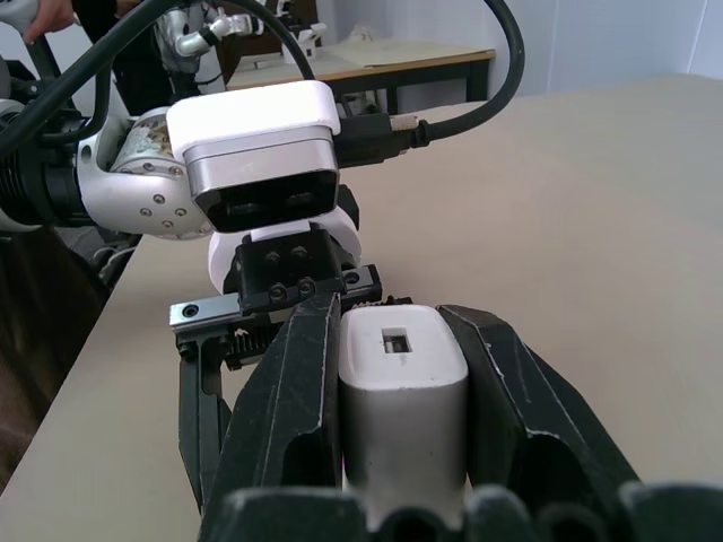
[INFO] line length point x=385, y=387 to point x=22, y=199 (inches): 9.4
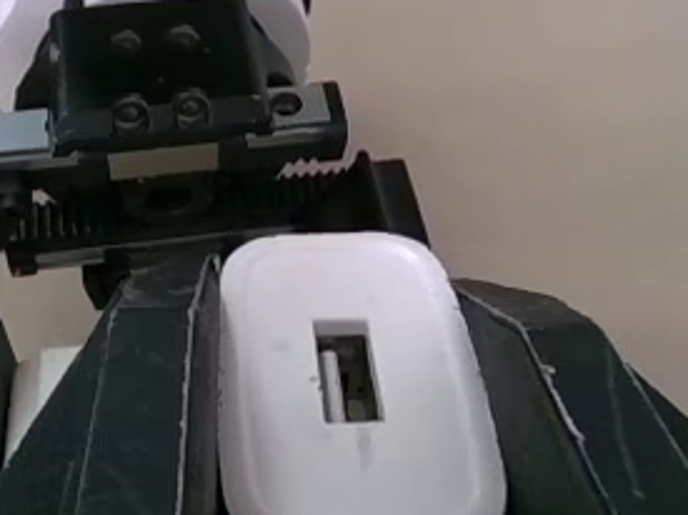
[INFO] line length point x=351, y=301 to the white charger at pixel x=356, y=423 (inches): 0.5
